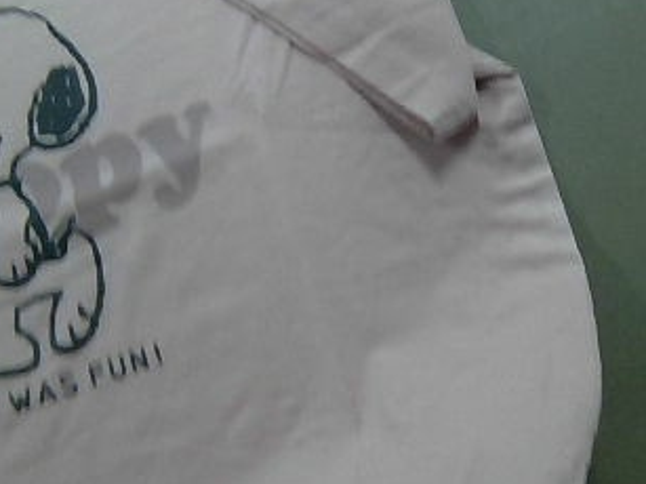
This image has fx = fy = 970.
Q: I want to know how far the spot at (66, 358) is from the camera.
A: About 44.8 cm.
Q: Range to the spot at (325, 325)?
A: I'd say 43.1 cm.
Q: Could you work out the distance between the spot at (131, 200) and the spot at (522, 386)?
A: Around 19.6 cm.
